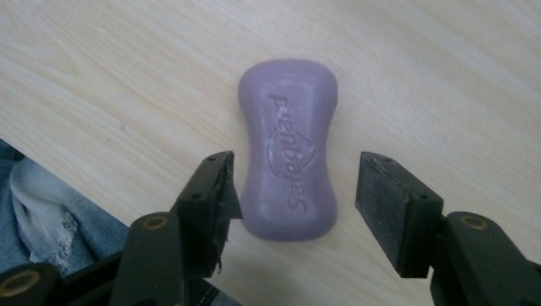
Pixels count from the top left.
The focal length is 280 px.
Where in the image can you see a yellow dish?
This photo doesn't show any yellow dish.
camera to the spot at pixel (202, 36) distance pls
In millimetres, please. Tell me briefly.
169 mm or so.
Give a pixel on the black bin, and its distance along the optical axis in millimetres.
There isn't a black bin in this view.
